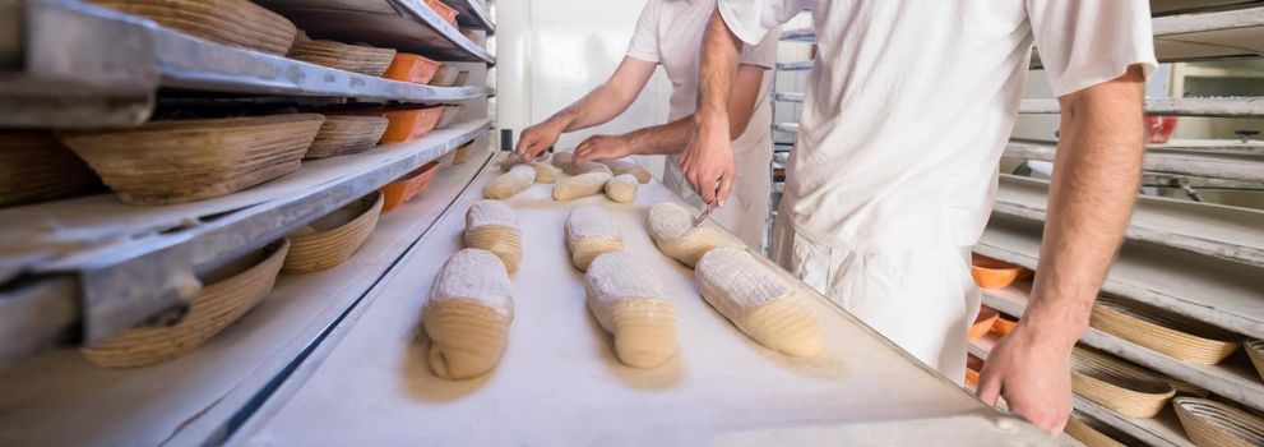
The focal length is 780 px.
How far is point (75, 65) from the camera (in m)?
0.54
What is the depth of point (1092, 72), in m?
1.24
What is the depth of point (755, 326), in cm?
114.9
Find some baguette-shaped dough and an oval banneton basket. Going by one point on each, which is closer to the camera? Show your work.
Baguette-shaped dough: at (468, 314), depth ≈ 104.2 cm
Oval banneton basket: at (195, 155), depth ≈ 88.7 cm
Compare the depths: 88.7 < 104.2
Closer to the camera: oval banneton basket
